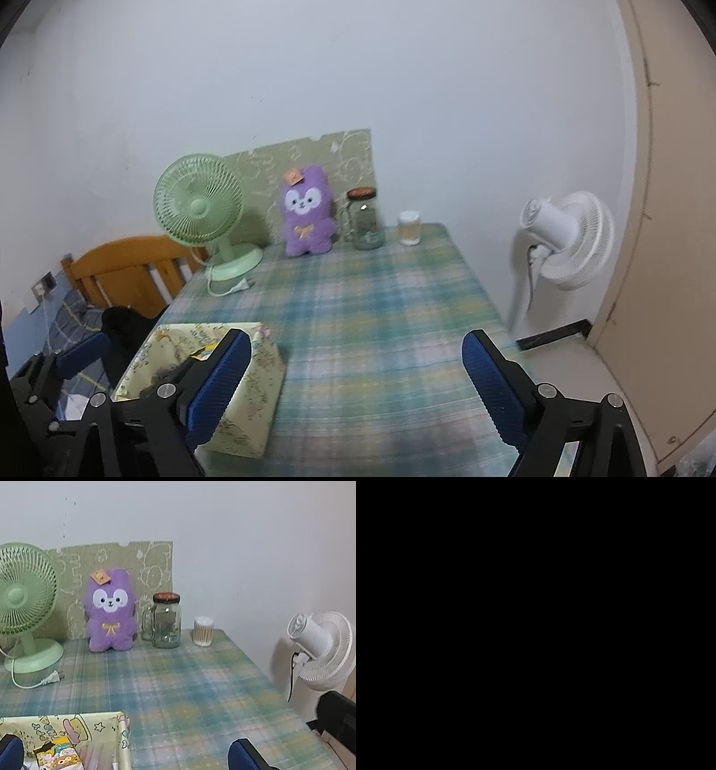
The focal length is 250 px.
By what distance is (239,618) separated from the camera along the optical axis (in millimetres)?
850

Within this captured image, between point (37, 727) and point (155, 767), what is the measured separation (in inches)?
7.15

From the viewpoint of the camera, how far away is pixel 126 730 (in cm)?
26.7

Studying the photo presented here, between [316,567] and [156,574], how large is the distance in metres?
0.651

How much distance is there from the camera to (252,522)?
738 mm

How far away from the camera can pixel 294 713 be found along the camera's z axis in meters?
0.449

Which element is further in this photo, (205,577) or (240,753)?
(205,577)

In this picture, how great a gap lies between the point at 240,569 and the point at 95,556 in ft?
1.472

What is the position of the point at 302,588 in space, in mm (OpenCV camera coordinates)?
(498, -163, 884)

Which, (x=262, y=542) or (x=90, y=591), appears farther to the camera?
(x=262, y=542)

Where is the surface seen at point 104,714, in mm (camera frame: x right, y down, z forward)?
(-91, 112, 287)

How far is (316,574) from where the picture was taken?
2.896 ft

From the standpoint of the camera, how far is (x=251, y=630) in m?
0.885

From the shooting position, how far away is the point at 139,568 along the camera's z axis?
69.8cm

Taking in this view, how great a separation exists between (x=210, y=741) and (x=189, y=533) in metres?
0.563

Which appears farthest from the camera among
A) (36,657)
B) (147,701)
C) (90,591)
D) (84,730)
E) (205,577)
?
(205,577)

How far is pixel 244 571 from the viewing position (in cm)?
79.3

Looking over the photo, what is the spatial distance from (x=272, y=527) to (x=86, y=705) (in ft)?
2.570

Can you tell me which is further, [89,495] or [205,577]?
[205,577]

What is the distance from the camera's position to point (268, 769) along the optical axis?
8.0 cm

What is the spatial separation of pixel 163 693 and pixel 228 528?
21.21 inches

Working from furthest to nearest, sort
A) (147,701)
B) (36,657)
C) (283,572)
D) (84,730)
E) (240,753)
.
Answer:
1. (283,572)
2. (36,657)
3. (147,701)
4. (84,730)
5. (240,753)

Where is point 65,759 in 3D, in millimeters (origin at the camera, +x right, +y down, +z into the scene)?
(-119, 144, 219)
